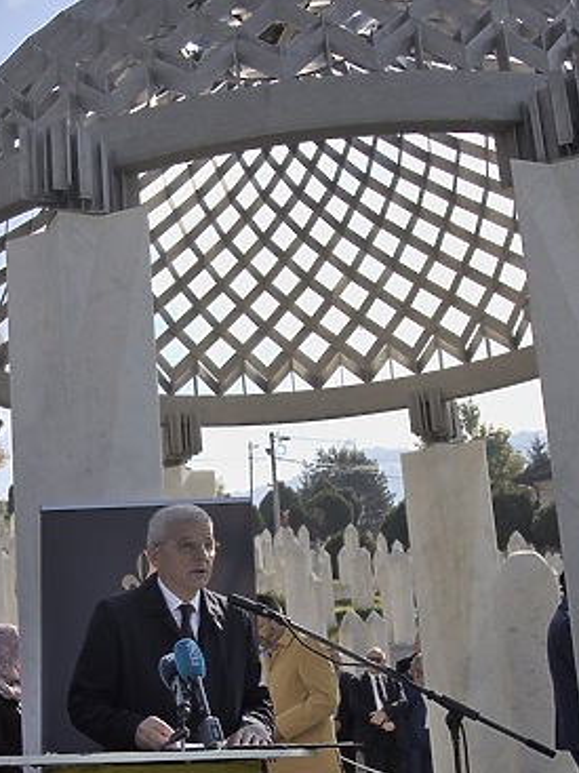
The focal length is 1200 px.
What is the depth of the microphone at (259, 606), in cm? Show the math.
Edges: (226, 596), (284, 610)
Real size across the line of sight ≈ 21.8 cm
Apparent size = √((284 − 226)² + (610 − 596)²) = 60 px
Depth = focal length × real size / apparent size = 1200 × 21.8 / 60 = 436.0 cm
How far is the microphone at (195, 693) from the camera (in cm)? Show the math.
Edges: (181, 638), (207, 748)
Real size across the line of sight ≈ 33.6 cm
Apparent size = √((207 − 181)² + (748 − 638)²) = 113 px
Depth = focal length × real size / apparent size = 1200 × 33.6 / 113 = 356.8 cm
